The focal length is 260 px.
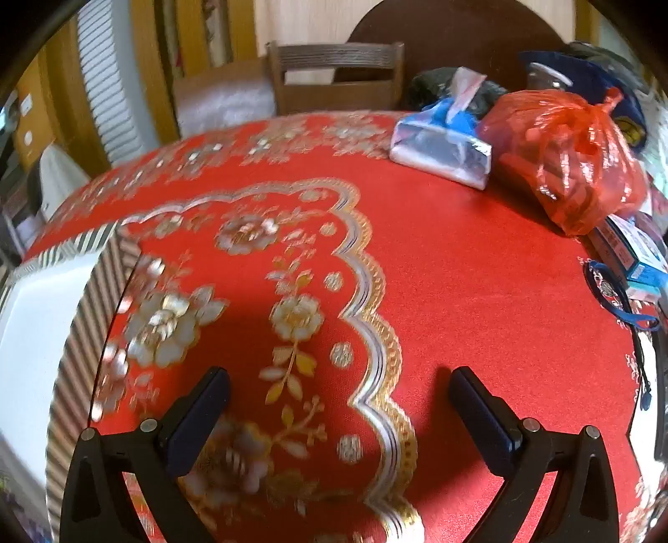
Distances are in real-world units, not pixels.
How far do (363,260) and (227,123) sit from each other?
812 millimetres

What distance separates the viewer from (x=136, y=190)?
8.89 inches

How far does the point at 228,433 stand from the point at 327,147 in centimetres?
27.0

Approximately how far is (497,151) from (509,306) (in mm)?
155

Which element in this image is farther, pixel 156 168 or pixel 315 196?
pixel 156 168

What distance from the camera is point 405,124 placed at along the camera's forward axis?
0.641ft

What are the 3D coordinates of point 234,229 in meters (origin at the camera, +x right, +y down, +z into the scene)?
(-0.073, -0.048, 0.168)

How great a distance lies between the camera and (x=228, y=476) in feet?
0.273

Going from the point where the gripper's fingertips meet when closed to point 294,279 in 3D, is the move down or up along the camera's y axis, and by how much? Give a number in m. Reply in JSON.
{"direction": "up", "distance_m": 0.046}

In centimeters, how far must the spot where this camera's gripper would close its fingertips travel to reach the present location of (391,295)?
4.7

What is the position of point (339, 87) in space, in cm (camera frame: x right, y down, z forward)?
(0.8, -58.7, 54.7)

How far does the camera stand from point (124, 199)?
0.713ft

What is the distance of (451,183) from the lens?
20.6 centimetres

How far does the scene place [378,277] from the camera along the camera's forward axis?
143 mm

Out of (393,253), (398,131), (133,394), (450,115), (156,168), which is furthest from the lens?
(156,168)

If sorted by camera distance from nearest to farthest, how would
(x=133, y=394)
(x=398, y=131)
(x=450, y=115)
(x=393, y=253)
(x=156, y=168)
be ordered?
1. (x=133, y=394)
2. (x=393, y=253)
3. (x=450, y=115)
4. (x=398, y=131)
5. (x=156, y=168)

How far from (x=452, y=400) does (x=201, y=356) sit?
0.122 m

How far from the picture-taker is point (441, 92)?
1.343ft

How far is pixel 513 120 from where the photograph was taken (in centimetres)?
15.3

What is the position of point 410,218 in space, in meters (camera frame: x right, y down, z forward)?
(0.053, -0.056, 0.173)

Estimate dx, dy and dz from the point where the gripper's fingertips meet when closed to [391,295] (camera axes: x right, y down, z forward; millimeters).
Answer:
(28, -37, 6)

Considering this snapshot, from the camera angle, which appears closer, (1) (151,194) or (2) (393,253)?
(2) (393,253)

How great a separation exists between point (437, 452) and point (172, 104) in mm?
1085

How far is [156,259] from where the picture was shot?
15.5cm

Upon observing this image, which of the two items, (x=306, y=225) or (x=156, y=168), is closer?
(x=306, y=225)

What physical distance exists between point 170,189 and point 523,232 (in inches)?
13.42

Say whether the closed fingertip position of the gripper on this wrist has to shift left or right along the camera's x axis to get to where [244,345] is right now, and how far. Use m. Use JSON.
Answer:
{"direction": "left", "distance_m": 0.046}
